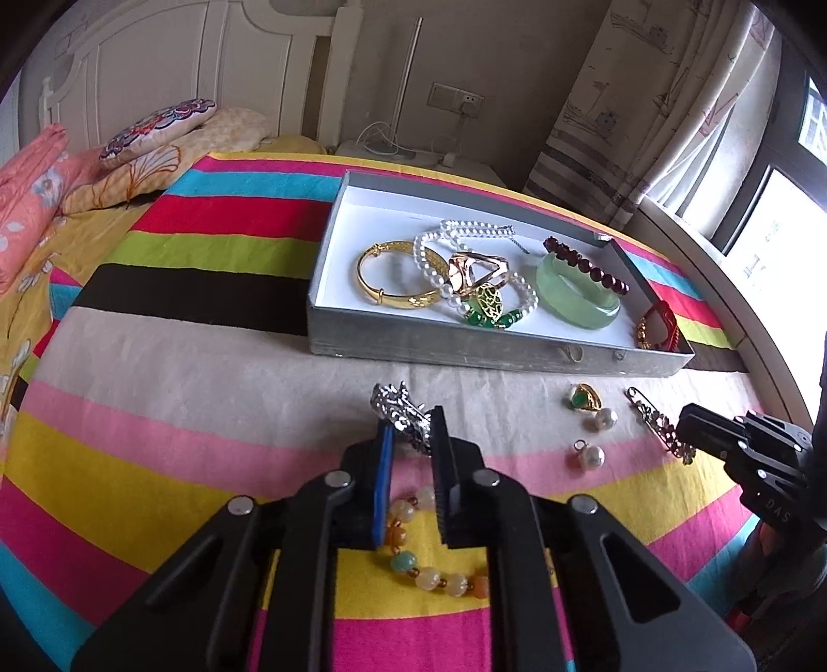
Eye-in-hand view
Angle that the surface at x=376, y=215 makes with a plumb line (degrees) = 86
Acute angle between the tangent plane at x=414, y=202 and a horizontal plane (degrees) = 69
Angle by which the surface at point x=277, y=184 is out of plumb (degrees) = 90
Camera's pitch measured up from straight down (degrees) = 43
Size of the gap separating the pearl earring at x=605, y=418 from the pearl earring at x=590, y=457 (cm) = 1.5
